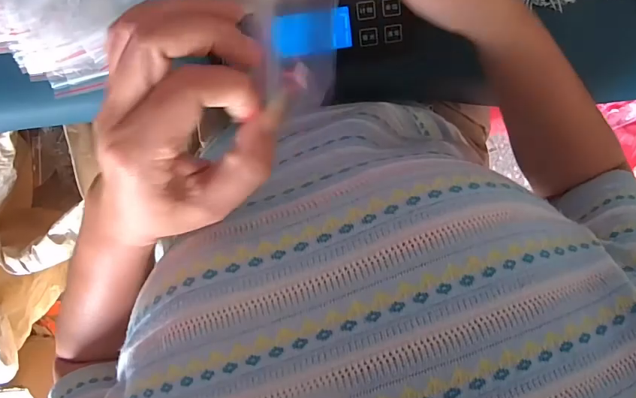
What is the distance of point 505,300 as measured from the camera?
187 mm

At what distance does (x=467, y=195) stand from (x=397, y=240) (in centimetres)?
4.2

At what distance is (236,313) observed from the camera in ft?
0.67

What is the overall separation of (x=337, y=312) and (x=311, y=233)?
0.04m

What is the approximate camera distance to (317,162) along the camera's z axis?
27.1 cm

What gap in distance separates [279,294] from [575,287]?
5.45 inches

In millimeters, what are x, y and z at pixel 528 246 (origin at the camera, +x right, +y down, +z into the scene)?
(99, 24, 199)

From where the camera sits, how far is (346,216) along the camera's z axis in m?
0.22

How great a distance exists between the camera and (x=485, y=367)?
0.17 m

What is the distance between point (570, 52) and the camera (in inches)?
16.86

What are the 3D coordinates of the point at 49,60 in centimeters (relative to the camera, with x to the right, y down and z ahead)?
(-21.2, -10.7, 31.0)

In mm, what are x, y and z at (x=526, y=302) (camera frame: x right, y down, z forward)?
(92, 47, 185)

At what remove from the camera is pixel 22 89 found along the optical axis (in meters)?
0.32

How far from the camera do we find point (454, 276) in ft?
0.64

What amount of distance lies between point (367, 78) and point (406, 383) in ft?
0.97

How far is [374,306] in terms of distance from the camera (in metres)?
0.20
